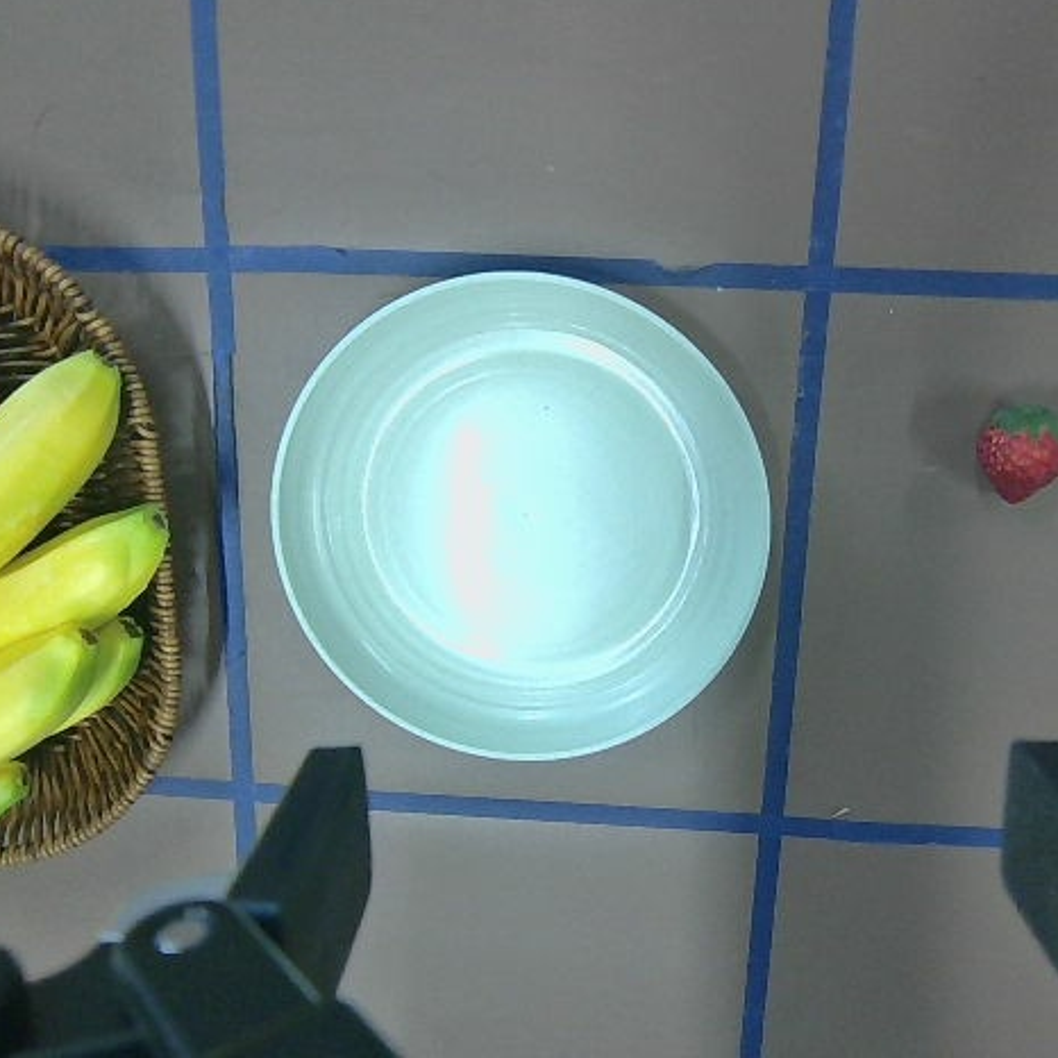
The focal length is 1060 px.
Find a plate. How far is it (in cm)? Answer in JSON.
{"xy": [305, 539], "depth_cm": 42.8}
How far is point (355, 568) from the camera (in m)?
0.437
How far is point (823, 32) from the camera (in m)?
0.391
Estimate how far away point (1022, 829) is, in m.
0.139
